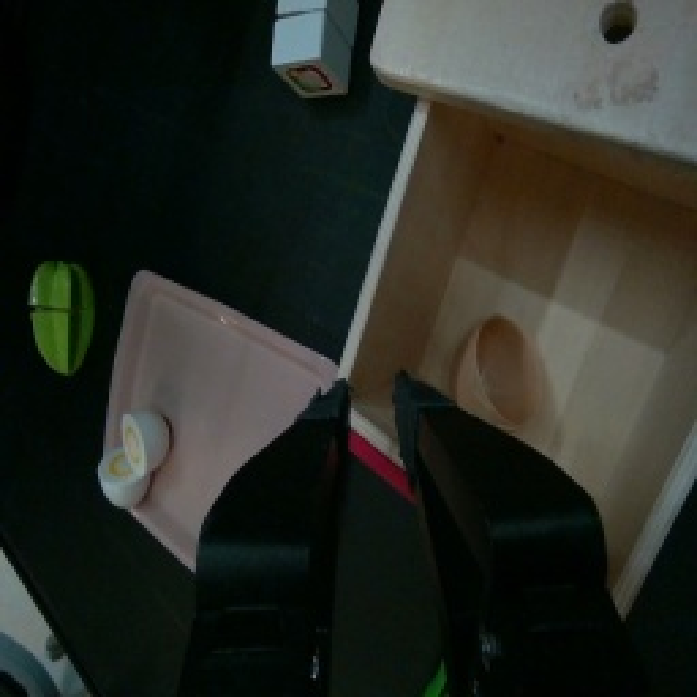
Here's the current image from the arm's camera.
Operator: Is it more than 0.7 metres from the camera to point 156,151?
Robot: no
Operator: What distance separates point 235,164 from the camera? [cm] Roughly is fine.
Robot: 31 centimetres
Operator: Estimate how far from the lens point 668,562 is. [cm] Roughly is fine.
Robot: 19 centimetres
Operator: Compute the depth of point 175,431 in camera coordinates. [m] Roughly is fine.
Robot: 0.35 metres
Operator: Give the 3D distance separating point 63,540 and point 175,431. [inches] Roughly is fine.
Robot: 8 inches
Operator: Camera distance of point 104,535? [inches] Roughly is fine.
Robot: 16 inches
